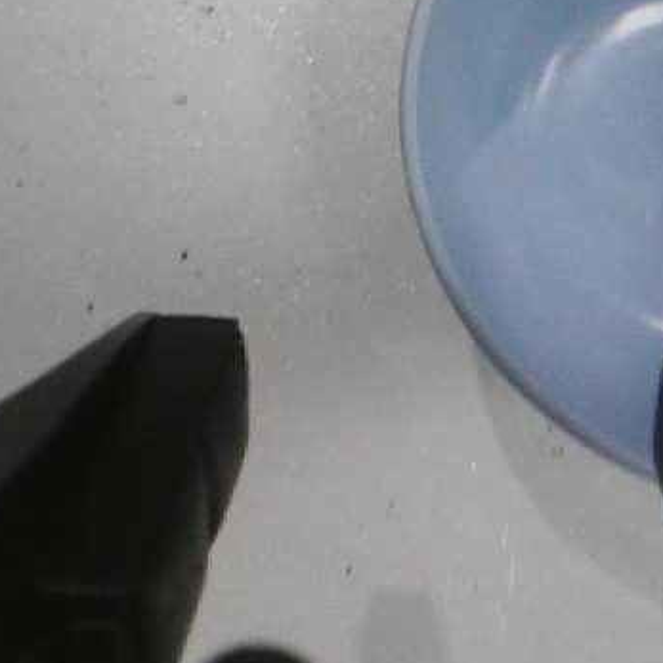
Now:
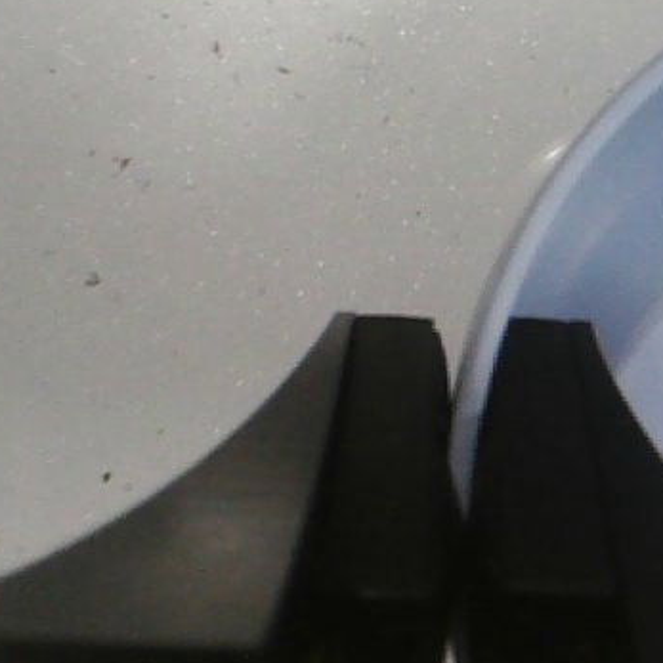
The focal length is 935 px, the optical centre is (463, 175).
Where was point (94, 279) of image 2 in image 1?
[185, 99]
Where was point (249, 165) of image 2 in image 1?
[306, 14]
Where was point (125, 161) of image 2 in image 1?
[211, 10]
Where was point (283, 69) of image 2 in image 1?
out of view
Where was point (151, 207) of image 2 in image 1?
[230, 44]
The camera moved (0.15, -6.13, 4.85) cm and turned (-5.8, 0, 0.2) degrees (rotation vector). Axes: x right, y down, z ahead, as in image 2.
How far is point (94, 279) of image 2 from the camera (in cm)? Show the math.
In image 1: (185, 99)
Lens distortion: small
Corrected for the turn = (185, 99) rotated by (5.8, 0, -0.2) degrees = (181, 4)
Disparity in y = 4 - 279 = -275 px
Pixels from centre = 4 - 175 = -171 px
Depth = (focal length * move down - pixels from centre * move ahead) / disparity = (935 * (-6.13) - (-171) * 4.85) / (-275) = (-5731.55 - (-829.35)) / (-275) = -4902.2 / (-275) = 17.8 cm
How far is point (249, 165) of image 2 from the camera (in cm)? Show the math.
In image 1: (306, 14)
Lens distortion: small
Corrected for the turn = (306, 14) rotated by (5.8, 0, -0.2) degrees = (302, -85)
Disparity in y = -85 - 165 = -250 px
Pixels from centre = -85 - 175 = -260 px
Depth = (focal length * move down - pixels from centre * move ahead) / disparity = (935 * (-6.13) - (-260) * 4.85) / (-250) = (-5731.55 - (-1261)) / (-250) = -4470.55 / (-250) = 17.9 cm
